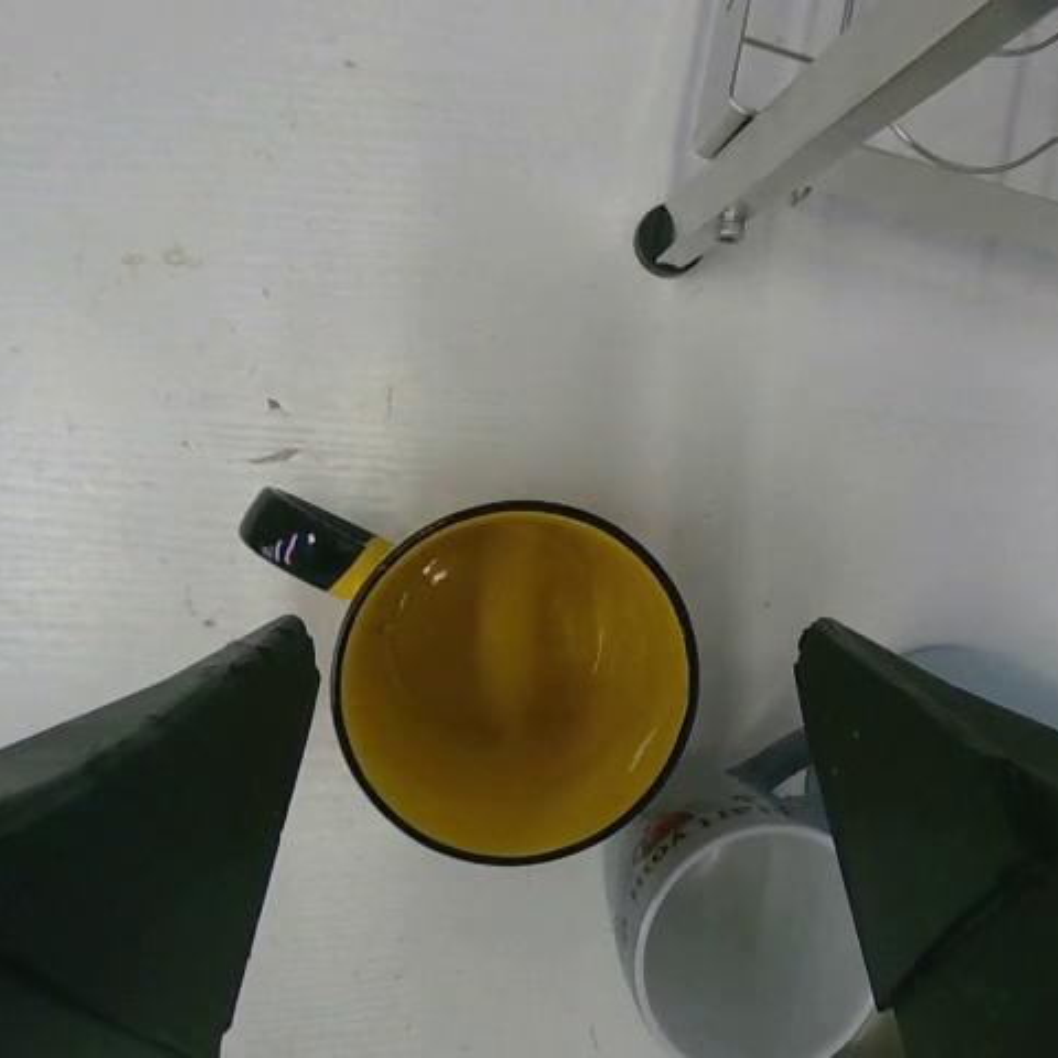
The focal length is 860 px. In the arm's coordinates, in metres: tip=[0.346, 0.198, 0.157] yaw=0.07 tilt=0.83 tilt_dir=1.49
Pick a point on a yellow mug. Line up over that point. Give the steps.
Yellow mug: at (514, 666)
Spot straight below the gripper: (494, 564)
Offset right in the image ~ 0.007 m
Offset up in the image ~ -0.035 m
Image right, in the arm's axes = (cos(yaw), sin(yaw)) = (cos(0.07), sin(0.07)) = (0.998, 0.070)
Image up, in the arm's axes = (-sin(yaw), cos(yaw)) = (-0.070, 0.998)
Move = offset right * image right + offset up * image up = 0.007 * (0.998, 0.070) + (-0.035) * (-0.070, 0.998) = (0.009, -0.034) m
Goal = tip + move = (0.346, 0.198) + (0.009, -0.034) = (0.355, 0.164) m
Length of the move = sqrt(0.009**2 + (-0.034)**2) = 0.035 m
Lined up before moving (within 0.02 m)? 0.035 >= 0.02, so no
